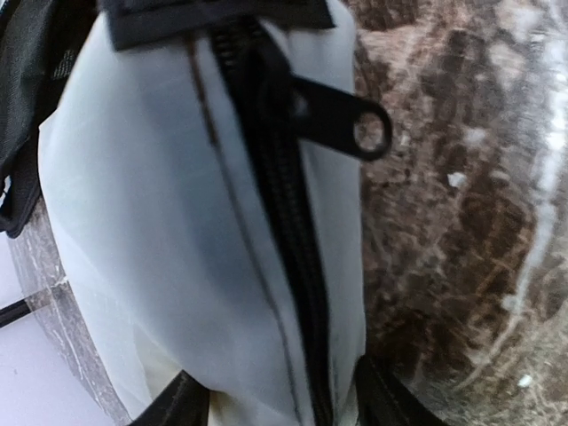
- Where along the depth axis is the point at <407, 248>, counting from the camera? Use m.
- 0.076m.
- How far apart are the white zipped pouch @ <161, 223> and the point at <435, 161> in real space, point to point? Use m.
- Just about 0.070m.
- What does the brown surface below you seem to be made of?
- It looks like polished stone, such as marble, or something made to look like it.
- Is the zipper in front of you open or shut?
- The zipper looks shut along the part that can be seen.
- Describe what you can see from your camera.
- A whitish, translucent pouch with a black zipper and pull tab lies close to the camera, with two dark gripper fingertips at the bottom edge. It is over a shiny brown surface with pale, marble-like streaks. Something black, like fabric, is at the upper left, and a pale area with a dark strip is at the lower left.
